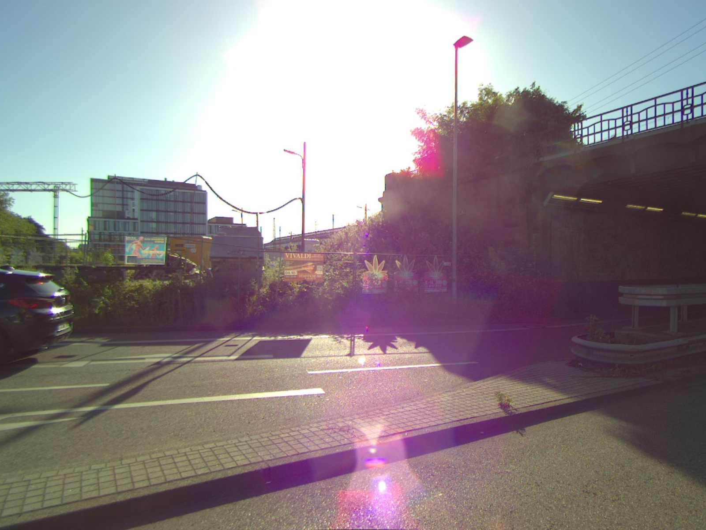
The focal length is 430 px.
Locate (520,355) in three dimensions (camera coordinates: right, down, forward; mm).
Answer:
(3201, 1662, 8226)

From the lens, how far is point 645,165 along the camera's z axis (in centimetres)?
1318

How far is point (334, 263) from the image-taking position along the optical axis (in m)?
16.5

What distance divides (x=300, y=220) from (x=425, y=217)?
8.94 metres

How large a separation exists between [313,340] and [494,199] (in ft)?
36.4

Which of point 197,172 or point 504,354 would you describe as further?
point 197,172

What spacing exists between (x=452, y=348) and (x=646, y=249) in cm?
1595

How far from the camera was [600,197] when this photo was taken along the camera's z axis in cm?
1674

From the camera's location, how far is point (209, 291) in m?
12.9

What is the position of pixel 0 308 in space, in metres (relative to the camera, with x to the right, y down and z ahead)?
(-5.28, 0.64, 6.69)

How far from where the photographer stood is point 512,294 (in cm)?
1524

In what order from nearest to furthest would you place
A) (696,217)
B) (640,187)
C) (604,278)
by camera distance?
(640,187) → (604,278) → (696,217)

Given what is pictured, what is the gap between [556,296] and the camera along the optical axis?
16.1 metres

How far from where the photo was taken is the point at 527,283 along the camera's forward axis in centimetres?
1499

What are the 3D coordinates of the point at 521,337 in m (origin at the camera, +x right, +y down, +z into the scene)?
(4.02, 1.67, 10.25)

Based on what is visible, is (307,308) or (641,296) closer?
(641,296)

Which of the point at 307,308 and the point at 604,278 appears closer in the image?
the point at 307,308

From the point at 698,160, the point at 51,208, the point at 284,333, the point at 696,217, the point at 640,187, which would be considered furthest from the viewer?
the point at 51,208

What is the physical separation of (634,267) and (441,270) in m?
10.5

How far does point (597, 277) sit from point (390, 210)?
31.9 ft

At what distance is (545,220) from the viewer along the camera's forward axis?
15857 mm

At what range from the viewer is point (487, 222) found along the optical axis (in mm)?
17706

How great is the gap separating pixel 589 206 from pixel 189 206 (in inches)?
811
